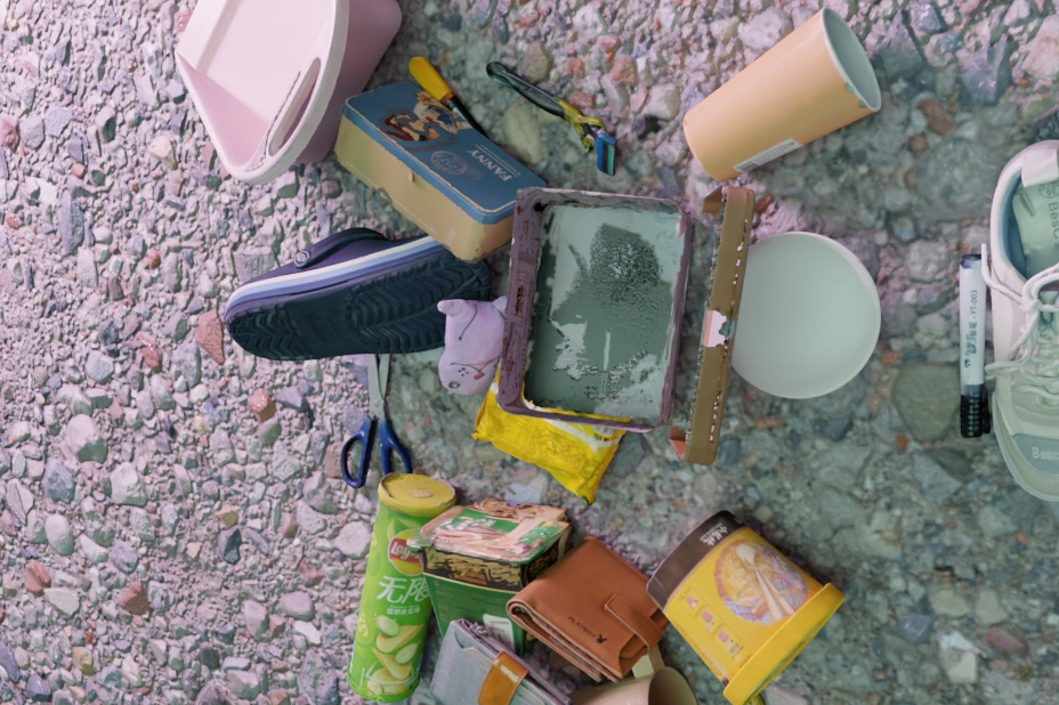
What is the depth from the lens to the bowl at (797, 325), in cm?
76.3
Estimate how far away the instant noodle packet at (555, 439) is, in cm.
88.9
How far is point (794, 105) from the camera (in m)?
0.70
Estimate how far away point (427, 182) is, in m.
0.83
